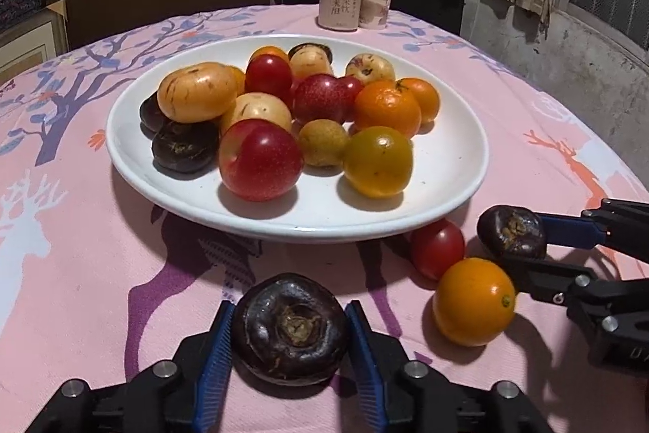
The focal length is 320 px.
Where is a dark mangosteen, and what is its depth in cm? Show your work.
Position in the image: (289, 325)
Edge pixels: (235, 312), (346, 349)
Size in the image = √((346 − 235)² + (349 − 312)²) = 117 px
Real size ≈ 4.1 cm
Depth = focal length × real size ÷ size in the image = 320 × 4.1 ÷ 117 = 11.2 cm
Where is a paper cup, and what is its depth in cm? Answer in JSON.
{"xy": [375, 5], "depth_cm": 40.3}
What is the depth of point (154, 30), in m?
0.420
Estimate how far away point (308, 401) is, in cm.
10.9
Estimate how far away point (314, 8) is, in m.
0.504
